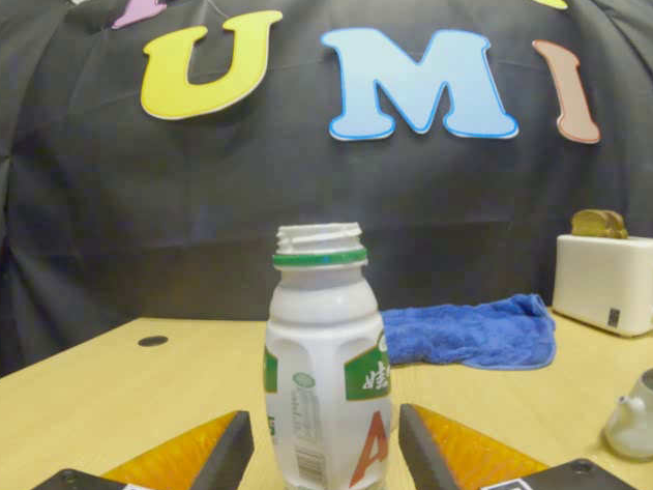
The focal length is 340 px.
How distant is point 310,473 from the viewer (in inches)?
4.53

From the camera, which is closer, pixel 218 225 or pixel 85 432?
pixel 85 432

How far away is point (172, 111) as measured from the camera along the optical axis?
605mm

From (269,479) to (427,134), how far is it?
2.042 ft

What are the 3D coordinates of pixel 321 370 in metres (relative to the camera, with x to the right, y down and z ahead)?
(-0.002, 0.052, 0.113)

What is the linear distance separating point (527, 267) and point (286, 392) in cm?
61.2

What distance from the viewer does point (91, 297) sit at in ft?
2.14

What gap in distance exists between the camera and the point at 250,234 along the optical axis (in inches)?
23.91

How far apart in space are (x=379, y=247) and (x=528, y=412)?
16.06 inches

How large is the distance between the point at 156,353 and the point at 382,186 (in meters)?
0.51

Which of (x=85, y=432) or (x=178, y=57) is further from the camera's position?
(x=178, y=57)

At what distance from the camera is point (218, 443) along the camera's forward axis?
0.329 ft

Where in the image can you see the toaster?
[610, 283]

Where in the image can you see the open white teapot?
(652, 411)

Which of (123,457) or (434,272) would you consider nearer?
(123,457)

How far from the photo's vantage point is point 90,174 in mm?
634

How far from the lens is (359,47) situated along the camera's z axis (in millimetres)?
567

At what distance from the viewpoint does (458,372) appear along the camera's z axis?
1.131 ft

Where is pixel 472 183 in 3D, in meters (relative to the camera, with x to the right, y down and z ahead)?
(0.271, -0.133, 0.567)
